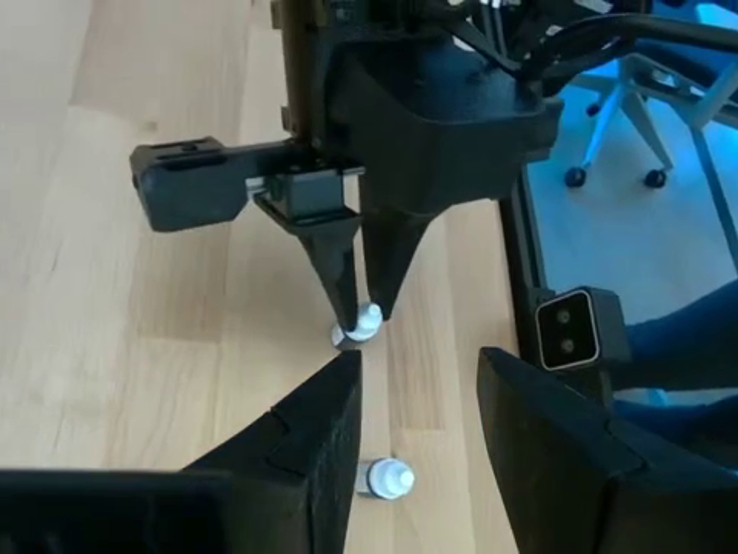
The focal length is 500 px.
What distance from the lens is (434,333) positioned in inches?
12.13

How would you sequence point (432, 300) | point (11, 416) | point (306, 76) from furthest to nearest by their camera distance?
point (432, 300) > point (11, 416) > point (306, 76)

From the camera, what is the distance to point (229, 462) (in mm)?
58

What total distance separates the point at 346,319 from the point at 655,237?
185.1 centimetres

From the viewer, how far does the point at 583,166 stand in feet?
5.55

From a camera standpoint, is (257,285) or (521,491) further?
(257,285)

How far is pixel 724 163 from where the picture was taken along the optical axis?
2119mm

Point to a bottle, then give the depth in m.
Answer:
(388, 477), 0.227 m

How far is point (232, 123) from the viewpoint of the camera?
31.0 centimetres

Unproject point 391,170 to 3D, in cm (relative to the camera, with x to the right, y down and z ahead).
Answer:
(0.7, -3.5, 16.3)

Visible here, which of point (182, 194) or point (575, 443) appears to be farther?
point (182, 194)

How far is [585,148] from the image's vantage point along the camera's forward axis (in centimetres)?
179.9

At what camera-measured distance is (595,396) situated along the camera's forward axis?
0.942ft

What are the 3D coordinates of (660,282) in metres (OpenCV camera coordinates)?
(0.985, 0.018, 1.693)

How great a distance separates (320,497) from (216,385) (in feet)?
0.66

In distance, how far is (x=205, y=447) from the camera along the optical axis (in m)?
0.24

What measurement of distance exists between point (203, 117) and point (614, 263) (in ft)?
5.32

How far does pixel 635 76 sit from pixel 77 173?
1700 millimetres
